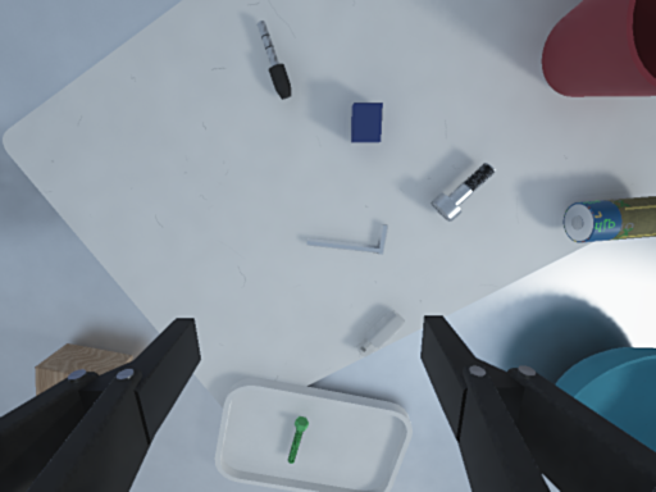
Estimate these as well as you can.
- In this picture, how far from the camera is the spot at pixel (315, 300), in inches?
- I'd estimate 11.3 inches.
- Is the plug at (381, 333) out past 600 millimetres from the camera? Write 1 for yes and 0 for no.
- 0
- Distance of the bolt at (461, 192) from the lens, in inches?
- Around 9.6 inches.
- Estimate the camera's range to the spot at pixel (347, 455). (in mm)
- Estimated at 337 millimetres.
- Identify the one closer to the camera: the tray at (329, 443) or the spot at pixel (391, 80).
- The closer one is the spot at pixel (391, 80).
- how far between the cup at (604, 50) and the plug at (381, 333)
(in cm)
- Somewhere around 24.3 centimetres.
